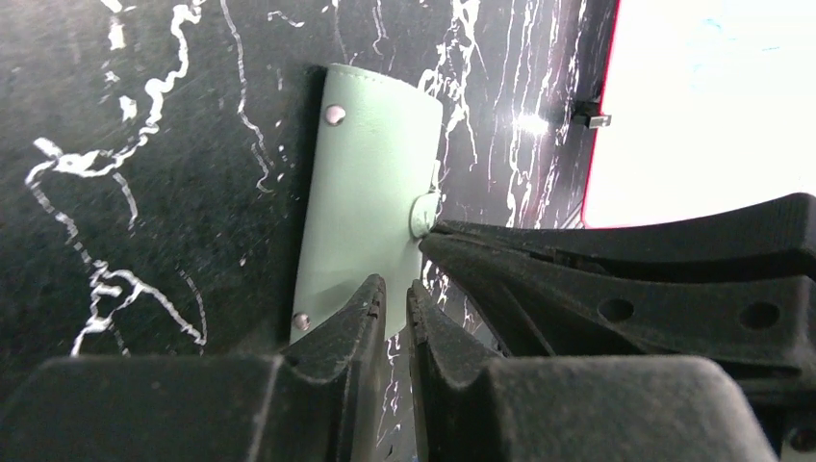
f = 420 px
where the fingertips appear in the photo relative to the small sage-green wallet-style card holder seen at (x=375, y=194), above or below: Below
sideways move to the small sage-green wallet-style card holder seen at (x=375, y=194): Left 0.6 centimetres
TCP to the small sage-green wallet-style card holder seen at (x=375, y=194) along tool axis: 2.3 centimetres
